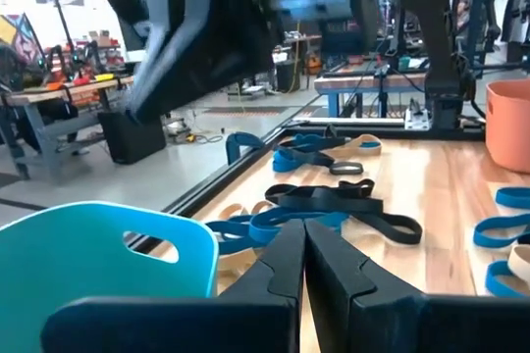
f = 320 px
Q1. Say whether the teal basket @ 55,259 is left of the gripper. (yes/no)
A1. Yes.

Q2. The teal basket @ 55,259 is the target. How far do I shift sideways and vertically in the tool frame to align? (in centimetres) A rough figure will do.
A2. Left 20 centimetres, then down 10 centimetres.

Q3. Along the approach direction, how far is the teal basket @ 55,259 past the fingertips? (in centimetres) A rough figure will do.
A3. 13 centimetres.

